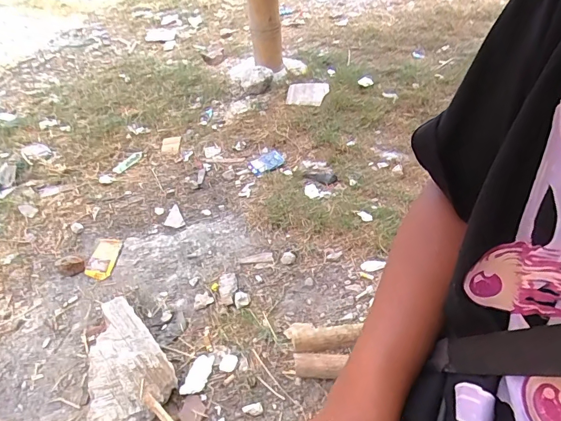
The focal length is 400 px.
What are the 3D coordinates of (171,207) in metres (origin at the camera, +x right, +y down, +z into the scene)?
(-0.295, -0.009, 1.080)

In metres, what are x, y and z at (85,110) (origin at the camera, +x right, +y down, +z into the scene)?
(-0.683, -0.348, 1.400)

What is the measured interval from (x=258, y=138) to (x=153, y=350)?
2.516ft

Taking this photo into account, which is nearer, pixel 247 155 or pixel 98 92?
pixel 247 155

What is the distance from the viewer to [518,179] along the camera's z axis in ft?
0.716

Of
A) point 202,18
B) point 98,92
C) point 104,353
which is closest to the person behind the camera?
point 104,353

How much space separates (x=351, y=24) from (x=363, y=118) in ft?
2.646

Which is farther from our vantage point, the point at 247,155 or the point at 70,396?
the point at 247,155

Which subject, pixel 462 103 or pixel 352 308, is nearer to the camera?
pixel 462 103

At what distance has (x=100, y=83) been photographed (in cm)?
154.8

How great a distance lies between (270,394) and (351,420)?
470 millimetres

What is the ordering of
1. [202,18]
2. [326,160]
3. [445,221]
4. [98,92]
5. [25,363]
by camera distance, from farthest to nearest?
[202,18] > [98,92] > [326,160] > [25,363] > [445,221]

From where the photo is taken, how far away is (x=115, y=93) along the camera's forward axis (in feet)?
4.896

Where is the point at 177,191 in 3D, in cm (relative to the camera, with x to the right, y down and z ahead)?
(-29.2, -5.4, 113.5)

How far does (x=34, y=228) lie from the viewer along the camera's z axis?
1010 millimetres

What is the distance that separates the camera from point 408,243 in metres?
0.334

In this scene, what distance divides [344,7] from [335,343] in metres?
1.838

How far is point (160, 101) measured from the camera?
1409 millimetres

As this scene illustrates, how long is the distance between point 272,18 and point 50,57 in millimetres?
989

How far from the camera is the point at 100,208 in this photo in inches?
42.07

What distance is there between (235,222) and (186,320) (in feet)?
0.934

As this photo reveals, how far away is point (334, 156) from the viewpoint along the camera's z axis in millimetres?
1198

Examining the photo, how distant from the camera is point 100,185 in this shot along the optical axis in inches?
44.83
